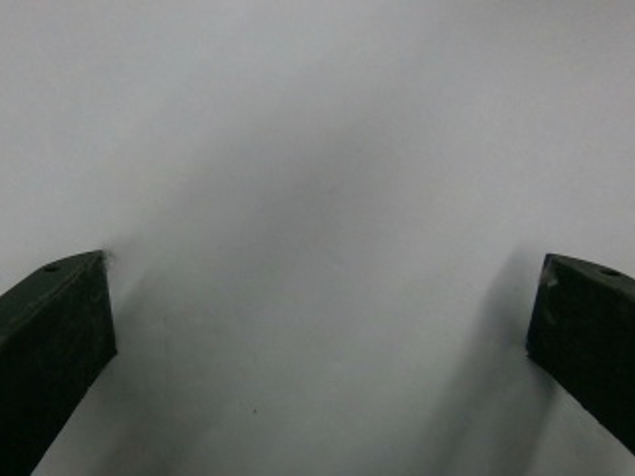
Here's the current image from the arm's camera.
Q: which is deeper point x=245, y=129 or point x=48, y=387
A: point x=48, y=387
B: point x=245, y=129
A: B
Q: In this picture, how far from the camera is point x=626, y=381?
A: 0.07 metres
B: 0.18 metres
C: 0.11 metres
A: A
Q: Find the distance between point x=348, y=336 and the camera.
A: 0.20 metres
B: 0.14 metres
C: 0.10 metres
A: C
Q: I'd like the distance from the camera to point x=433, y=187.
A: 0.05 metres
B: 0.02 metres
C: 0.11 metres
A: C
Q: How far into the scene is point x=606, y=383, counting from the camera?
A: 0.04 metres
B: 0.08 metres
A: B
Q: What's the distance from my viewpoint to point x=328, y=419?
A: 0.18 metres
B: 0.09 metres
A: B
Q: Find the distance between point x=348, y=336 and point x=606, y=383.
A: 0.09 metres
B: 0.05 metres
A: B
